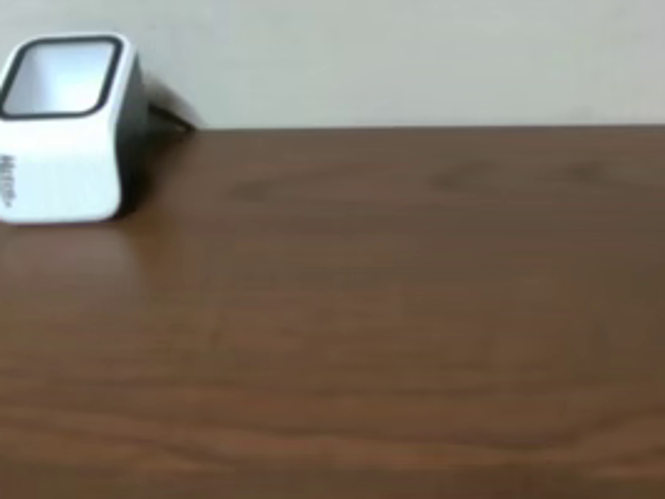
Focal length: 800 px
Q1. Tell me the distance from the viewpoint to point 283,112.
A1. The depth is 61.5 cm.

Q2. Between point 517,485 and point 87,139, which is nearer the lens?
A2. point 517,485

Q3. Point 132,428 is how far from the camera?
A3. I'd say 35.2 cm.

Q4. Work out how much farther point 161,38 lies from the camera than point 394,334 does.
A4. Around 20.2 cm, I think.

